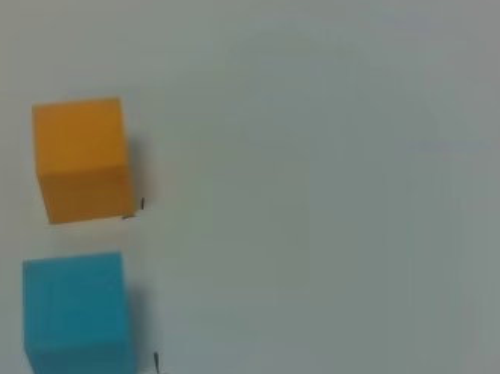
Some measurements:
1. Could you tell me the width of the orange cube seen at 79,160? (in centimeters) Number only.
4.1
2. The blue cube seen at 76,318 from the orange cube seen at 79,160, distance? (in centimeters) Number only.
7.9
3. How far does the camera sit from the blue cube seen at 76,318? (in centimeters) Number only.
35.9
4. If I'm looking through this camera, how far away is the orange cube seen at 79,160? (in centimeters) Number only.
40.3
